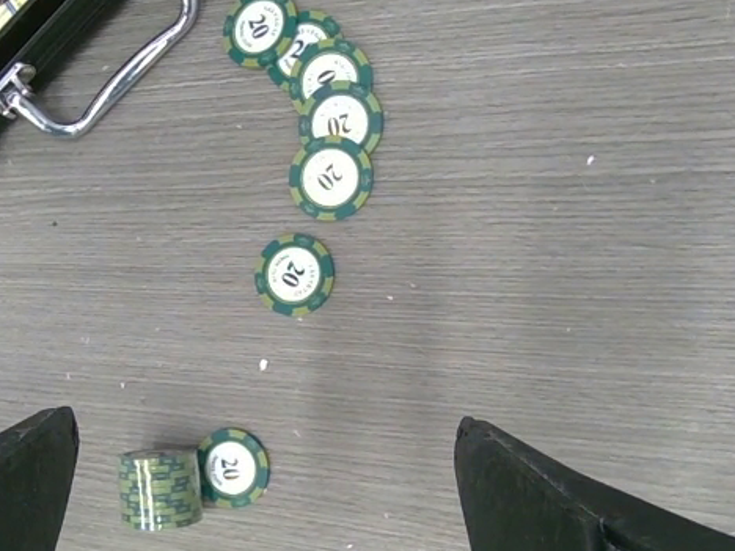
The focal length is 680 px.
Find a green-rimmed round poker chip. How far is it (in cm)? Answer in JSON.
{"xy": [346, 115], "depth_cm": 31.9}
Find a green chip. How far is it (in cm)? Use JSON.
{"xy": [332, 162], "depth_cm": 32.1}
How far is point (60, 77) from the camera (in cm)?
37.4
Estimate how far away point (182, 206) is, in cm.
35.2
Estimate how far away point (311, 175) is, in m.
0.33
